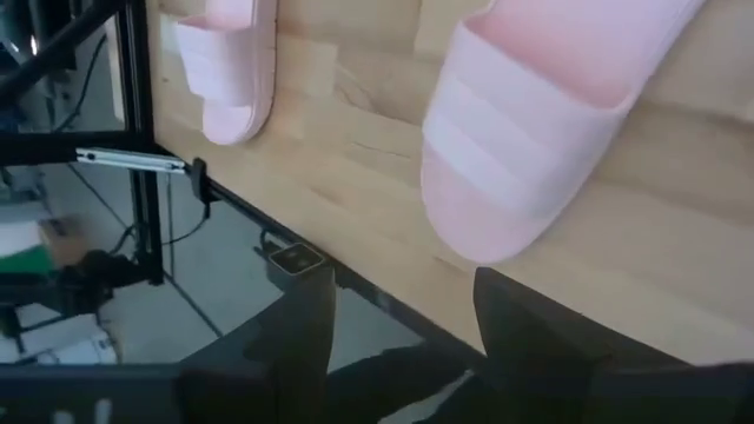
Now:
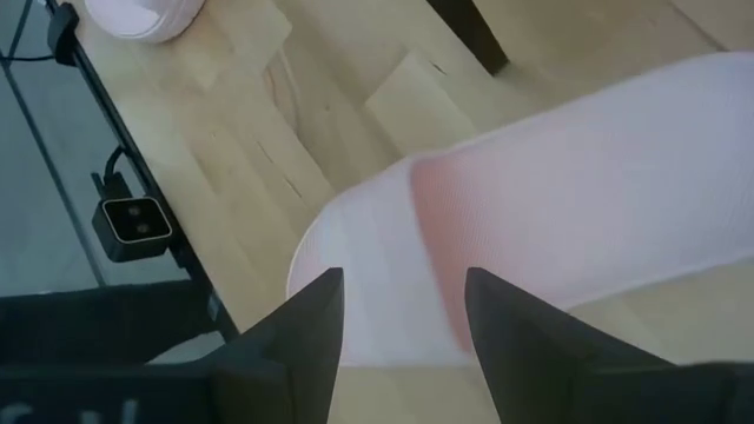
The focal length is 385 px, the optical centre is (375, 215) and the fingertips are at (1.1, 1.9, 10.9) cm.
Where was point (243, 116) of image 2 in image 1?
[335, 133]
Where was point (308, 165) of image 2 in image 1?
[398, 128]
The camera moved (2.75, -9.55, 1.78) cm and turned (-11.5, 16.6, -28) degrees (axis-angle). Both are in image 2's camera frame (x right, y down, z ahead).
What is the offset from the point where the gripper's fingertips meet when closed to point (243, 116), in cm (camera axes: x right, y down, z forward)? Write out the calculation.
Match in image 1: (335, 133)
Lens distortion: small
With the camera's turn undone = (335, 133) rotated by (11.5, -16.6, 28) degrees = (284, 2)
Shift in y = 2 − 116 = -114 px
Pixels from centre = 2 − 215 = -213 px
Depth = (focal length × move down − pixels from centre × move ahead) / shift = (385 × (-9.55) − (-213) × 1.78) / (-114) = (-3676.75 − (-379.14)) / (-114) = -3297.61 / (-114) = 28.9 cm
Right of the camera = (x − centre x) × depth / focal length = (243 − 375) × 28.9 / 385 = -9.9 cm
Down from the camera = (y − centre y) × depth / focal length = (116 − 215) × 28.9 / 385 = -7.4 cm
From the fingertips = (right, down, depth) − fingertips = (-9.9, -7.4, 28.9) − (1.1, 1.9, 10.9) = (-11.0, -9.3, 18.0) cm
Between the fingers? no
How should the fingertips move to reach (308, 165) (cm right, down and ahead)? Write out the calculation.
Match in image 1: (398, 128)
Lens distortion: small
With the camera's turn undone = (398, 128) rotated by (11.5, -16.6, 28) degrees = (348, 39)
Shift in y = 39 − 165 = -126 px
Pixels from centre = 39 − 215 = -176 px
Depth = (focal length × move down − pixels from centre × move ahead) / shift = (385 × (-9.55) − (-176) × 1.78) / (-126) = (-3676.75 − (-313.28)) / (-126) = -3363.47 / (-126) = 26.7 cm
Right of the camera = (x − centre x) × depth / focal length = (308 − 375) × 26.7 / 385 = -4.6 cm
Down from the camera = (y − centre y) × depth / focal length = (165 − 215) × 26.7 / 385 = -3.5 cm
From the fingertips = (right, down, depth) − fingertips = (-4.6, -3.5, 26.7) − (1.1, 1.9, 10.9) = (-5.7, -5.4, 15.8) cm
Between the fingers? no
